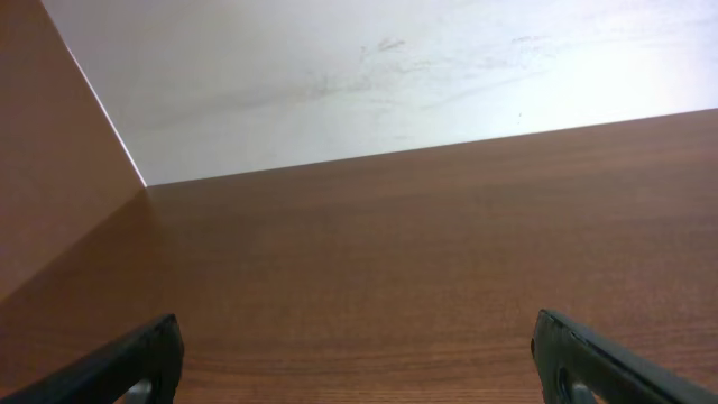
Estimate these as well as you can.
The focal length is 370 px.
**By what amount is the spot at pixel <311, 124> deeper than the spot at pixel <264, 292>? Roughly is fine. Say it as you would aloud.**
two hundred thirty-three millimetres

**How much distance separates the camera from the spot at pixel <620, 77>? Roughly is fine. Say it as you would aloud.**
five hundred twenty-four millimetres

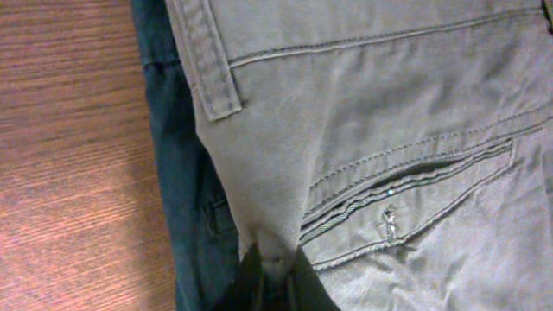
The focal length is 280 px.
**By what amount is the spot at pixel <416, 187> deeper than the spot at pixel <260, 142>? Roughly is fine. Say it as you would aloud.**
thirty-five millimetres

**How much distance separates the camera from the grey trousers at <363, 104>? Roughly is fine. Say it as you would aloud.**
one hundred seven millimetres

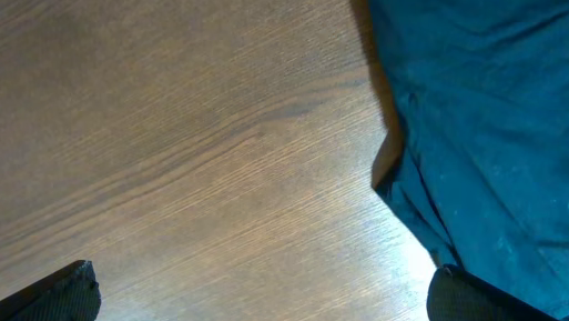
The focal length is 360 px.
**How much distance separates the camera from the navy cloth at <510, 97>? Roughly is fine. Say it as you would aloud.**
two hundred eighty-nine millimetres

